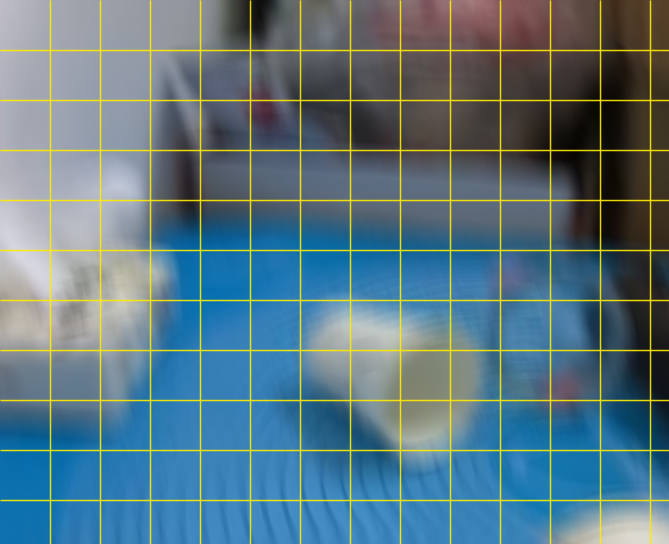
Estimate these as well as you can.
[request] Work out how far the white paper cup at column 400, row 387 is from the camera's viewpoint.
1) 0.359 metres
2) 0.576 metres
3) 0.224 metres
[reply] 1
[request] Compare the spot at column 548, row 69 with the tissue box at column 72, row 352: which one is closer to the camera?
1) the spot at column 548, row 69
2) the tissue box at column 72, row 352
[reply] 2
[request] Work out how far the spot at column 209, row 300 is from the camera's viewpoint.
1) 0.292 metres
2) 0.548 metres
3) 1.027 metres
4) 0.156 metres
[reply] 2
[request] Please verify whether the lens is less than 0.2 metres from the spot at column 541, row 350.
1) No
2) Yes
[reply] 1
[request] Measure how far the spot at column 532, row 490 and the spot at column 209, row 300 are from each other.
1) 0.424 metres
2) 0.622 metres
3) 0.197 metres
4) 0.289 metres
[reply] 4
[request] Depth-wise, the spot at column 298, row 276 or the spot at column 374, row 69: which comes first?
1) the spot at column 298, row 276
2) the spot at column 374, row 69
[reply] 1
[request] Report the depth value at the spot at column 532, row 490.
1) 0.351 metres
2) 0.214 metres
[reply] 1
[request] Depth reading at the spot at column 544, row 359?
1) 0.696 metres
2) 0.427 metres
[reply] 2
